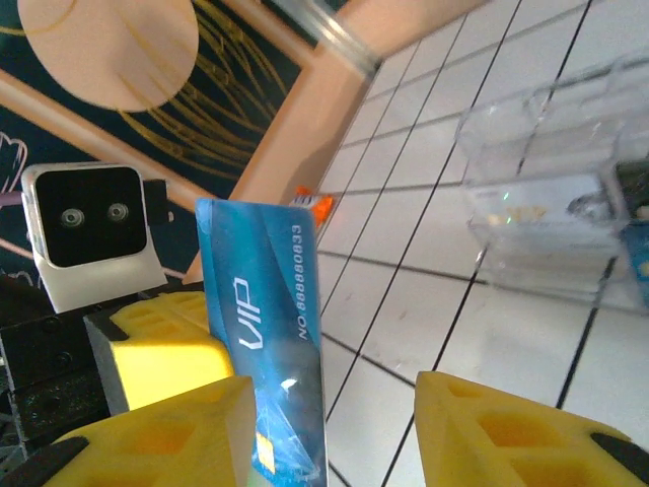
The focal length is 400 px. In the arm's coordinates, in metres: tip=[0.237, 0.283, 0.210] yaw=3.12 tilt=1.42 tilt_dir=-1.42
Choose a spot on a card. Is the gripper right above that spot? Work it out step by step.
Card: at (268, 335)
Spot straight below the gripper: (333, 395)
Error right in the image ≈ -0.009 m
Error up in the image ≈ 0.015 m
Image right, in the arm's axes = (cos(yaw), sin(yaw)) = (cos(3.12), sin(3.12)) = (-1.000, 0.022)
Image up, in the arm's axes = (-sin(yaw), cos(yaw)) = (-0.022, -1.000)
Move = error right · image right + error up · image up = -0.009 · (-1.000, 0.022) + 0.015 · (-0.022, -1.000) = (0.009, -0.015) m
New position = tip + move = (0.237, 0.283) + (0.009, -0.015) = (0.246, 0.268) m
Distance to move = √(0.009² + (-0.015)²) = 0.017 m
Lined up (within 0.02 m)? 0.017 < 0.02, so yes
